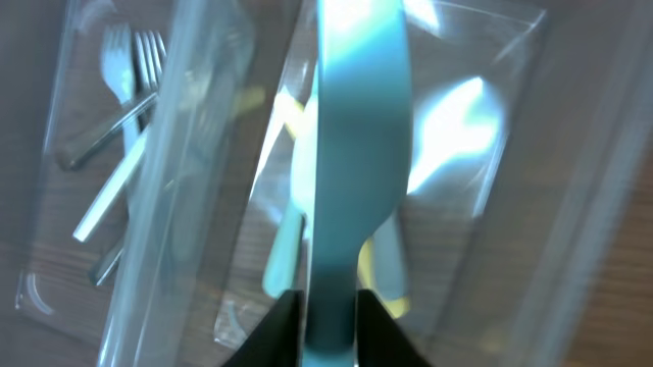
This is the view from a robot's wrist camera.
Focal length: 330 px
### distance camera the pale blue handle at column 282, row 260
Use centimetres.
The depth is 24.9 centimetres.

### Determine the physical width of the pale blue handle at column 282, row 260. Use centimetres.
Best guess: 2.0 centimetres.

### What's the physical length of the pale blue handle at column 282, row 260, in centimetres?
About 7.1 centimetres.

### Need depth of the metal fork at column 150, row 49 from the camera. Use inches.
Around 10.0 inches.

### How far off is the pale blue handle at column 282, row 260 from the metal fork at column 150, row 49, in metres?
Best guess: 0.192 metres.

